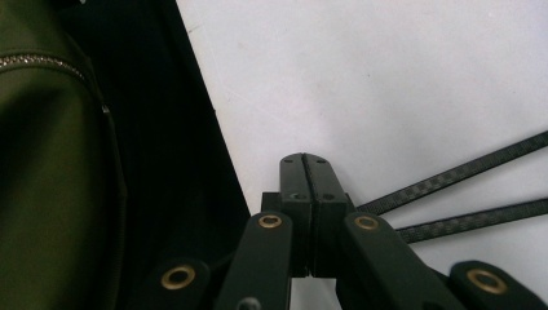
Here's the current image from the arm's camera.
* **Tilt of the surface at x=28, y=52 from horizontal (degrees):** 45
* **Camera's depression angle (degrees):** 70
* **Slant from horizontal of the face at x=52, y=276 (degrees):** 73
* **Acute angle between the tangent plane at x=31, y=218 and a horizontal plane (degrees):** 53
